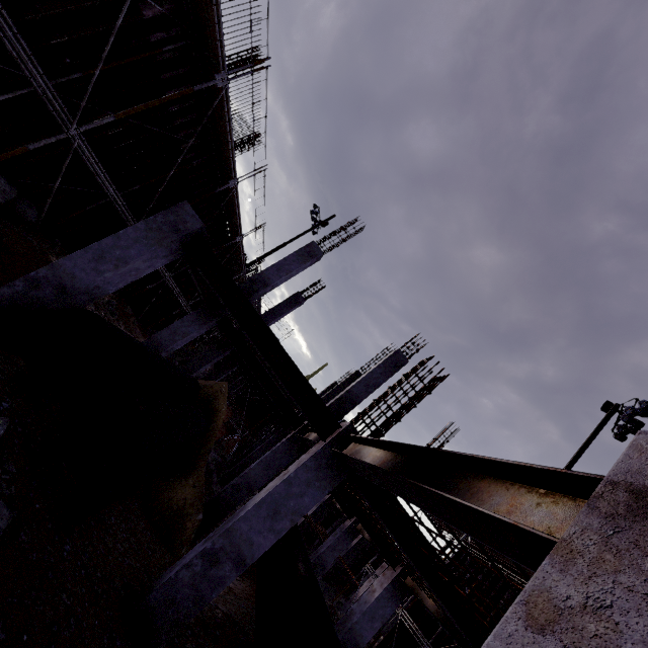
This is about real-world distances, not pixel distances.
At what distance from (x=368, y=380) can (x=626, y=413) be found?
602 inches

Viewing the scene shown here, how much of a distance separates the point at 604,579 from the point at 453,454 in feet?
5.13

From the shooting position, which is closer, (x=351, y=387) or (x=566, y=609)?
(x=566, y=609)

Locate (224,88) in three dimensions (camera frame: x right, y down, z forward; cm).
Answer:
(-271, -640, 880)

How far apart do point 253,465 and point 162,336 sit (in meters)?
4.81

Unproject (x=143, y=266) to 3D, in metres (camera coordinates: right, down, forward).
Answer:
(-3.26, -1.03, 5.84)

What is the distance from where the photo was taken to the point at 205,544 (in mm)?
4750

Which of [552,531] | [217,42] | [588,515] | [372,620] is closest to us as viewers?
[588,515]

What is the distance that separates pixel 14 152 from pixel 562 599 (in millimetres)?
10515

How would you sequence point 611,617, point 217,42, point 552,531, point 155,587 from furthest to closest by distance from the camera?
point 217,42 > point 155,587 > point 552,531 > point 611,617

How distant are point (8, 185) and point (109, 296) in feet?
26.0

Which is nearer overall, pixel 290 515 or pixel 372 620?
pixel 290 515

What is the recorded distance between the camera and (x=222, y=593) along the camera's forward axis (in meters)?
9.05

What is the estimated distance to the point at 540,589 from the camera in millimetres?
1022

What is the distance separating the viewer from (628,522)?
40.2 inches

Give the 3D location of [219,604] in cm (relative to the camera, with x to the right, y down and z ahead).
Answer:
(-225, 602, 694)

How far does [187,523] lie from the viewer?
27.0ft

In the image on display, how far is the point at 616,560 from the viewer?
3.12 feet

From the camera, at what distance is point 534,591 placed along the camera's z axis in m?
1.03

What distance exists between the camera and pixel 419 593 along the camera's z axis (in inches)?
340

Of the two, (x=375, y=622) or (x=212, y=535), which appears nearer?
(x=212, y=535)

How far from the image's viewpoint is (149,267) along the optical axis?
5980 mm

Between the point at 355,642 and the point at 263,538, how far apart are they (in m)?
7.03
